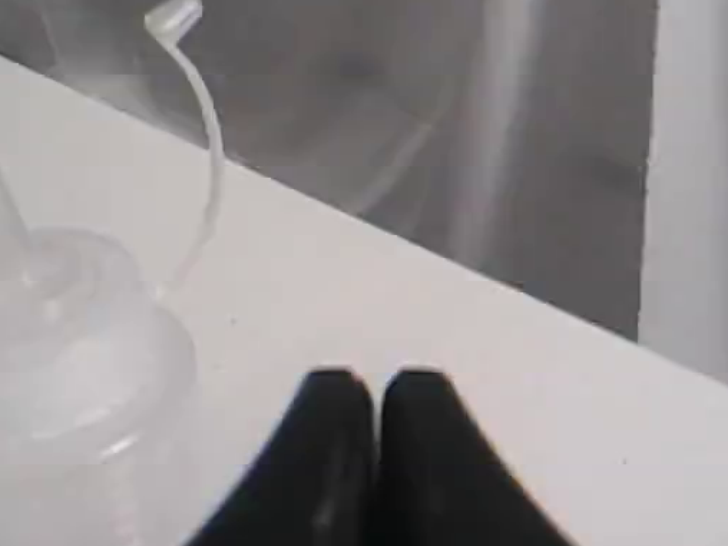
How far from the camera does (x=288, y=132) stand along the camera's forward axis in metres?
1.360

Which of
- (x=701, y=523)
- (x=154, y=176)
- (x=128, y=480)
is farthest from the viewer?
(x=154, y=176)

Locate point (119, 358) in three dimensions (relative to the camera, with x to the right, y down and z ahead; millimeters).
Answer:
(-54, 19, 285)

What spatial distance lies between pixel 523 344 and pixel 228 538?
17.45 inches

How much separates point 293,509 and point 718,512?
0.376 meters

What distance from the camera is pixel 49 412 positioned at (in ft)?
0.910

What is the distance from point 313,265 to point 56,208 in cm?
14.0

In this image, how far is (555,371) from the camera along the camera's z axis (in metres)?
0.506

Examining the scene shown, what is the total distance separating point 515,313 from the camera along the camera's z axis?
1.767 feet

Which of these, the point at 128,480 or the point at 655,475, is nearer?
the point at 128,480

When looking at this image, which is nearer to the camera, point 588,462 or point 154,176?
point 588,462

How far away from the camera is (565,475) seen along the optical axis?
1.505 ft

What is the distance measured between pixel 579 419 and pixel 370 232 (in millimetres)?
153

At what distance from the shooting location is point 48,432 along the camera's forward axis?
0.278 metres

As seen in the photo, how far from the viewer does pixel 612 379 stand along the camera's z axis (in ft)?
1.643

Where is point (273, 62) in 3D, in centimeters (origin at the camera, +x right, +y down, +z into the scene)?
(-9.5, -22.1, 133.1)

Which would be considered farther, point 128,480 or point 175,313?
point 175,313

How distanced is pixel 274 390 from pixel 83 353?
8.92 inches

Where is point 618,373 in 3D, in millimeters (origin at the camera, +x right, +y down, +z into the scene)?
(99, 39, 502)

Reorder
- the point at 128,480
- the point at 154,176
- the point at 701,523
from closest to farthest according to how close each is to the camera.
the point at 128,480, the point at 701,523, the point at 154,176

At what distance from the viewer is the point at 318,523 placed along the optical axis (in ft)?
0.282

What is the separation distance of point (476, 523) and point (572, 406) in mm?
410

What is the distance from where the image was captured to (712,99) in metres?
0.939
